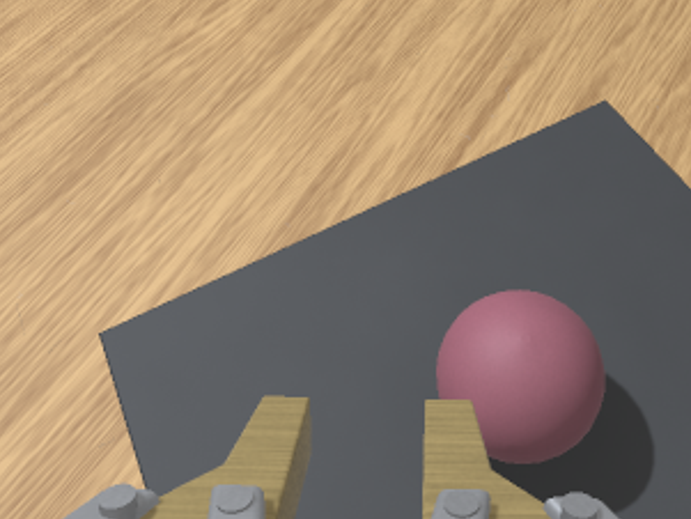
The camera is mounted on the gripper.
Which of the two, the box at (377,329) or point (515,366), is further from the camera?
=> the box at (377,329)
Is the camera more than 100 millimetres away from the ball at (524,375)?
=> yes
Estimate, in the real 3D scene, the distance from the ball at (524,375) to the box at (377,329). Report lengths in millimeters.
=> 64 millimetres
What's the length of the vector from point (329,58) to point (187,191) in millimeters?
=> 111 millimetres
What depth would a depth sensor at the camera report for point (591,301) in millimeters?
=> 224 millimetres
